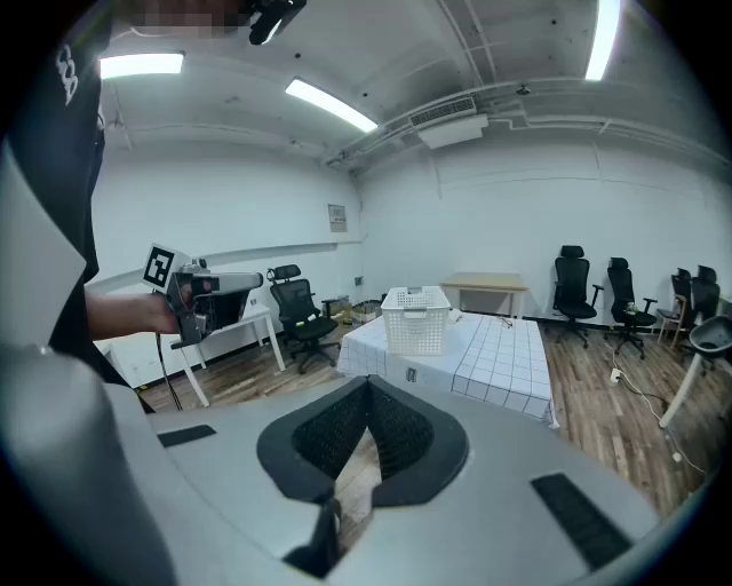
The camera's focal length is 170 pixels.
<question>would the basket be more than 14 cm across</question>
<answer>Yes.</answer>
